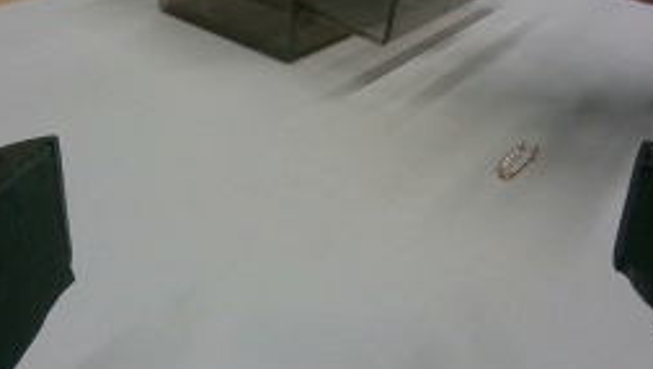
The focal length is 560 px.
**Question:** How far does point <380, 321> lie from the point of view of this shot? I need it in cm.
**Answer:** approx. 20.4 centimeters

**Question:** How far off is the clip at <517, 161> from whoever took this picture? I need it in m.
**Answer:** approx. 0.296 meters

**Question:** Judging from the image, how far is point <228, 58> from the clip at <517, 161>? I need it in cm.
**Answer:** approx. 19.3 centimeters

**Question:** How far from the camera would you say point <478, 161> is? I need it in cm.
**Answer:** approx. 29.4 centimeters

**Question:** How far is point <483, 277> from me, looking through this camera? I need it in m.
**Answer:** approx. 0.227 meters

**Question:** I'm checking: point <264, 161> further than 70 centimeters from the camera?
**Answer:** nope

